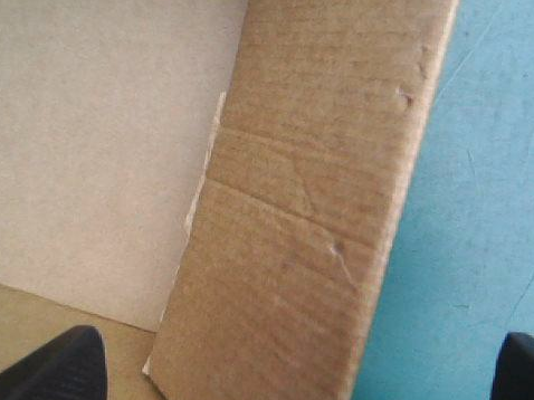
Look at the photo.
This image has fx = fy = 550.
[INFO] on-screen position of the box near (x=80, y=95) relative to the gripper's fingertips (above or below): Above.
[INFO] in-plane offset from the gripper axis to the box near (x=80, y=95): 10.1 cm to the left, 3.8 cm up.
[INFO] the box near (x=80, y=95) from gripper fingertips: 19.2 cm.
